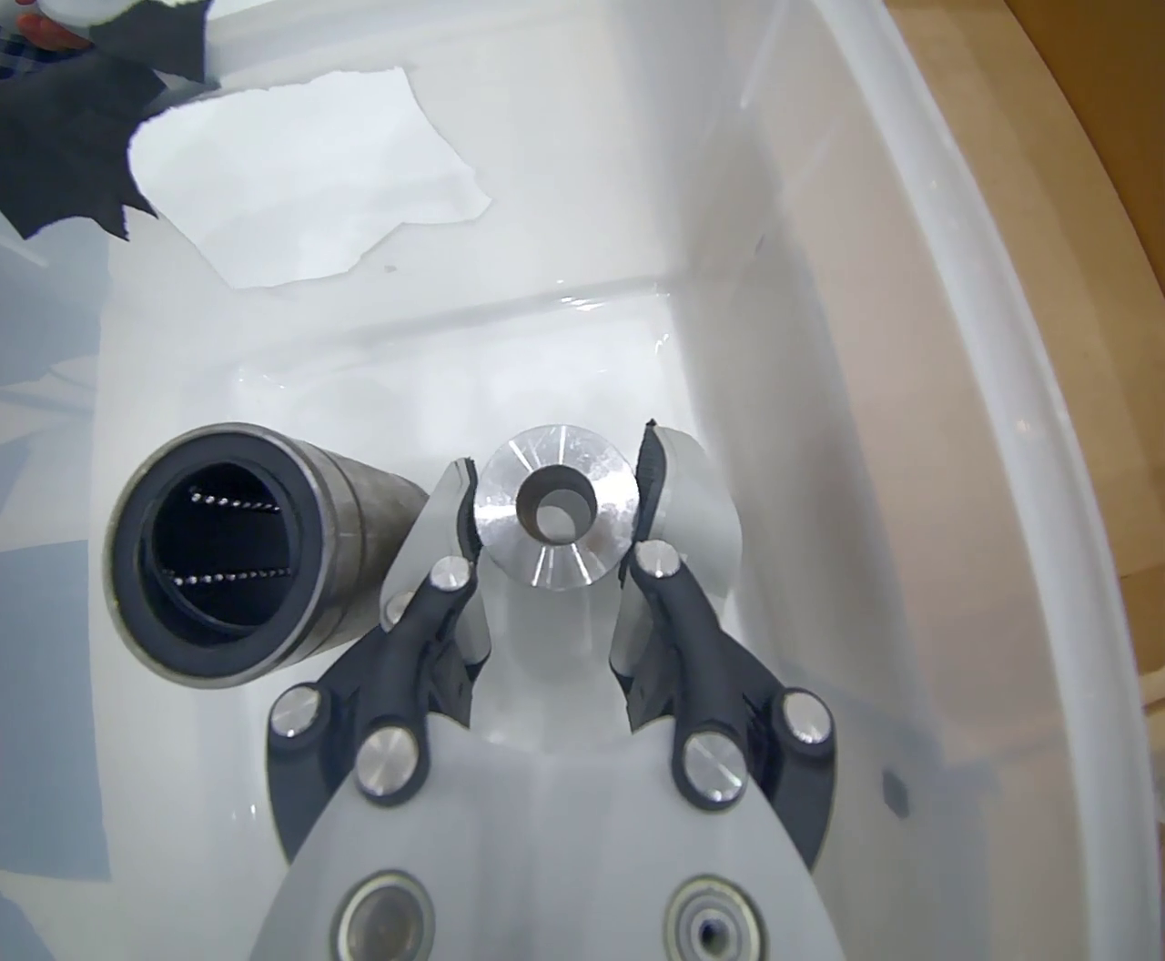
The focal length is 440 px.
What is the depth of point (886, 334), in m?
0.07
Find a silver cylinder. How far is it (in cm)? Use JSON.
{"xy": [252, 549], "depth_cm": 10.4}
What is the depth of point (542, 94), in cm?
8.9
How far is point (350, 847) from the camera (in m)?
0.05
